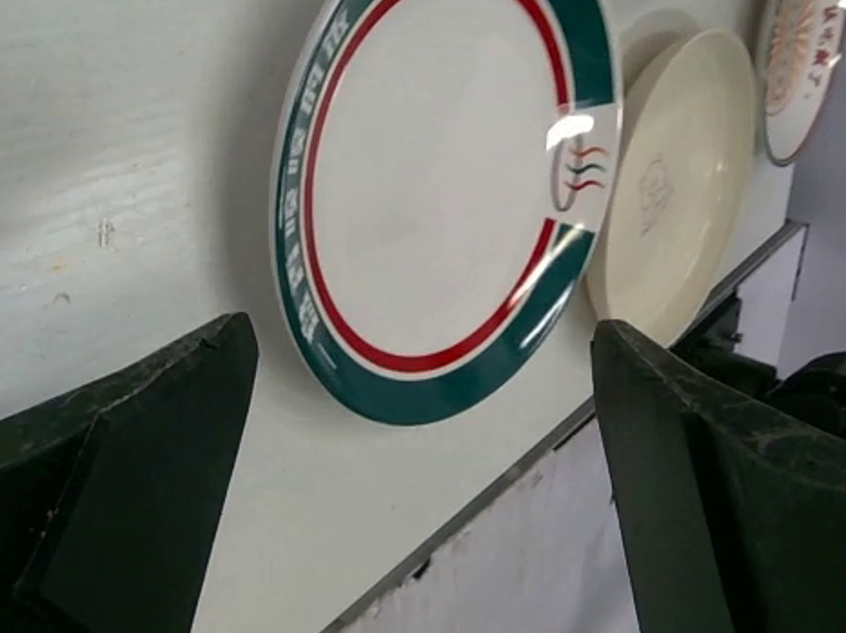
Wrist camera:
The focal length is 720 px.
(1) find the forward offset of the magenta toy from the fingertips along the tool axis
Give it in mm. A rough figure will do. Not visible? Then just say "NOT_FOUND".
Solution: NOT_FOUND
(2) find the forward offset of the cream plate from the fingertips along the tool axis
Give it in mm. A rough figure will do. Not visible? Then just say "NOT_FOUND".
Solution: Roughly 250 millimetres.
(3) Locate the green-rimmed plate and estimate the distance from the camera (mm). Not visible? Then just say "NOT_FOUND".
Solution: column 443, row 158, 282 millimetres
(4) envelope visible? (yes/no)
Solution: No
